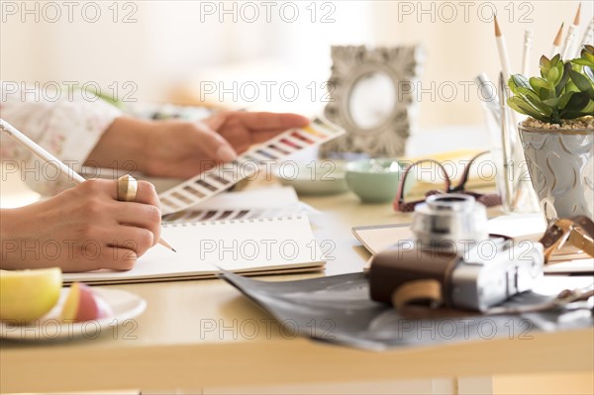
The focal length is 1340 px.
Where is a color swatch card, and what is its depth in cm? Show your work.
Position in the image: (247, 165)
Edges: (161, 205), (336, 126)
Size in pixels = sqrt((336 - 161)^2 + (205 - 126)^2) = 192 px
Actual size ≈ 23.1 cm
Distance from the camera = focal length * actual size / size in pixels = 1340 * 23.1 / 192 = 161.2 cm
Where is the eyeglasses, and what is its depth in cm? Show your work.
Position in the image: (446, 189)
Edges: (398, 188), (498, 194)
Size in pixels = sqrt((498 - 398)^2 + (194 - 188)^2) = 100 px
Actual size ≈ 11.5 cm
Distance from the camera = focal length * actual size / size in pixels = 1340 * 11.5 / 100 = 154.1 cm
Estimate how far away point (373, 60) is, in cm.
195.6
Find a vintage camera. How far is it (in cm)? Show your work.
Position in the image: (456, 257)
Edges: (379, 253), (542, 263)
Size in pixels = sqrt((542 - 379)^2 + (263 - 253)^2) = 163 px
Actual size ≈ 13.4 cm
Distance from the camera = focal length * actual size / size in pixels = 1340 * 13.4 / 163 = 110.2 cm
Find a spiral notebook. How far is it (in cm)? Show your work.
Position in the image: (222, 250)
Edges: (63, 274), (313, 239)
Size in pixels = sqrt((313 - 63)^2 + (274 - 239)^2) = 252 px
Actual size ≈ 24.9 cm
Distance from the camera = focal length * actual size / size in pixels = 1340 * 24.9 / 252 = 132.4 cm
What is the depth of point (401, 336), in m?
1.050
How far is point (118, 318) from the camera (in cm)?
109.8
